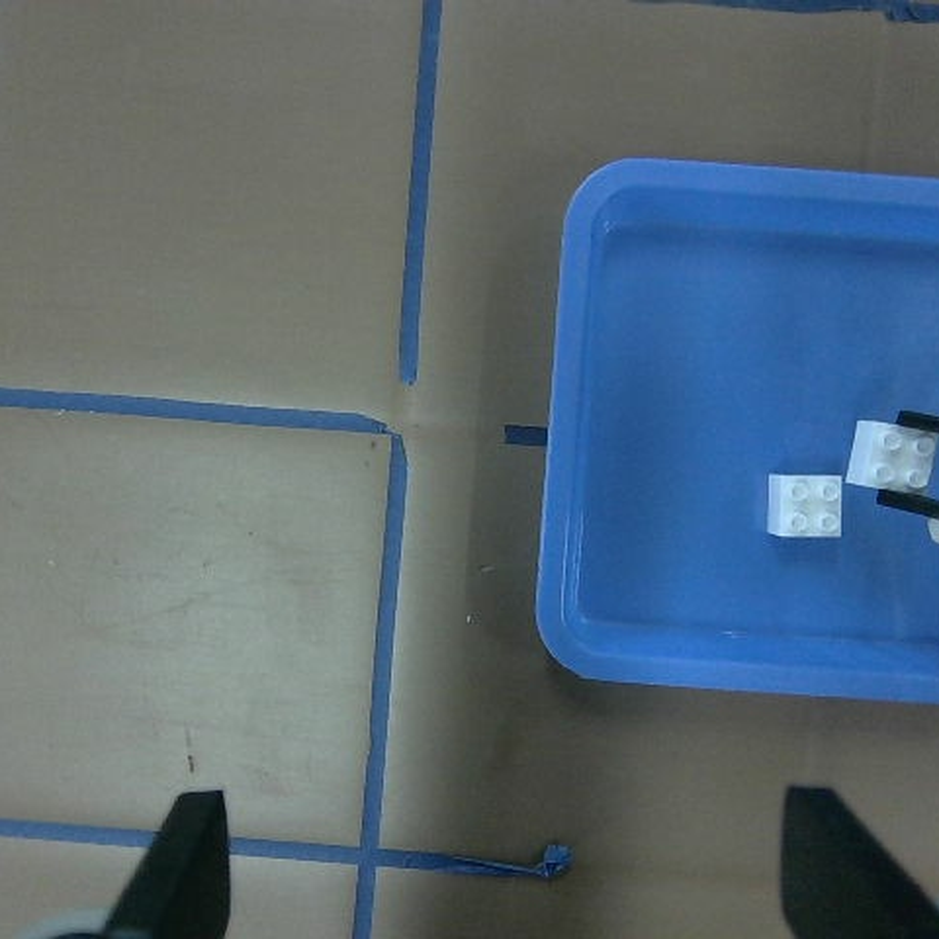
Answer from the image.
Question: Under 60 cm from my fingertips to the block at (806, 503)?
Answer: yes

